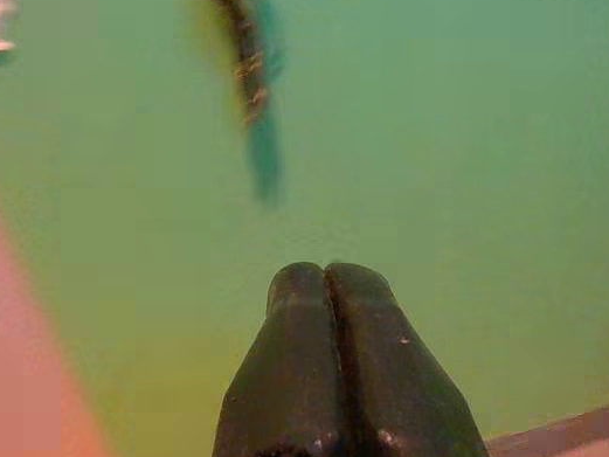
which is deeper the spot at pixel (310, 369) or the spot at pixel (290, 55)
spot at pixel (290, 55)
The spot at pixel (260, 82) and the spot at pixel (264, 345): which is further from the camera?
spot at pixel (260, 82)
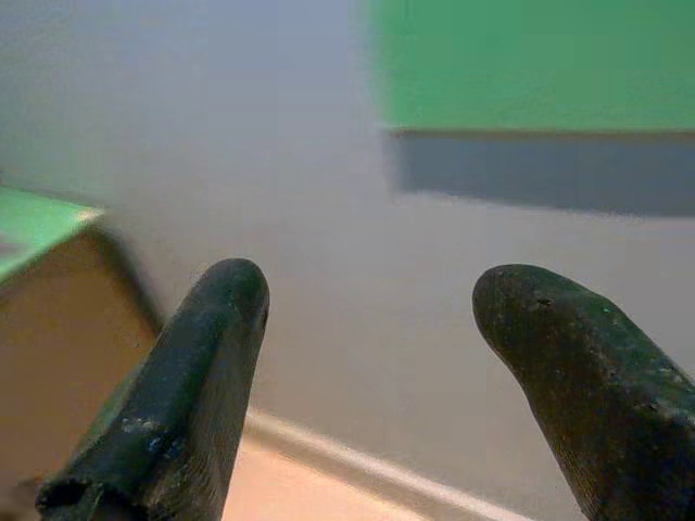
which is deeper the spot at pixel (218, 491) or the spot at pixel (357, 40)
spot at pixel (357, 40)
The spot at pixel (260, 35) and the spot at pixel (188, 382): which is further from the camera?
spot at pixel (260, 35)
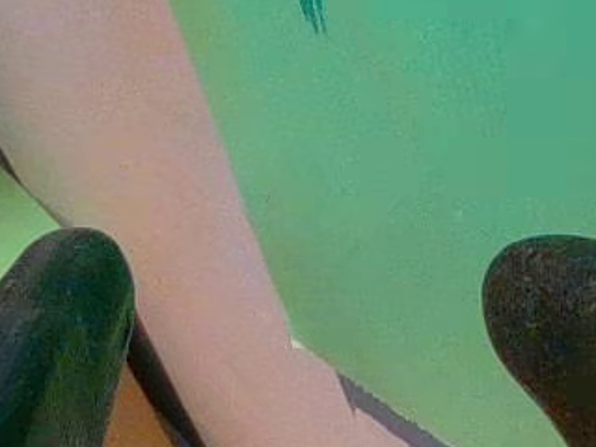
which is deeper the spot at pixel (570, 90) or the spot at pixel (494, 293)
spot at pixel (570, 90)
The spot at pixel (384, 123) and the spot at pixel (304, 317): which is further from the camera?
spot at pixel (304, 317)
